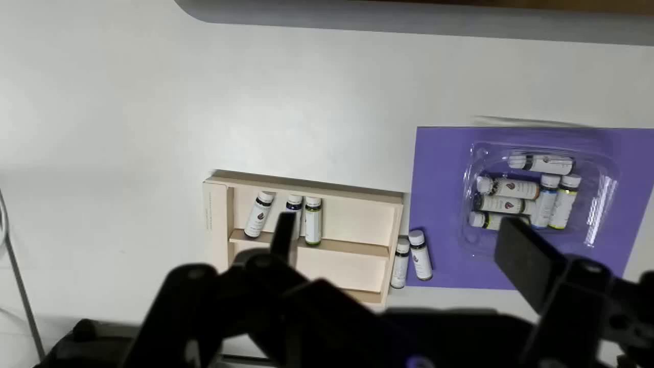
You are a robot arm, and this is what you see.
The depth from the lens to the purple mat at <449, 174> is 20.9 in.
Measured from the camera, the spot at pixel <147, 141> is 21.2 in away.
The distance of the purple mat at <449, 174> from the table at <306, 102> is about 8.8 in.
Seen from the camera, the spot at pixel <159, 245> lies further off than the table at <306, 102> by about 3.8 in.
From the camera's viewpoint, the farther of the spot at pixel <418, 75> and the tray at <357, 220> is the tray at <357, 220>.
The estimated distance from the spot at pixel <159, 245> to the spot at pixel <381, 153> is 15.0 in.
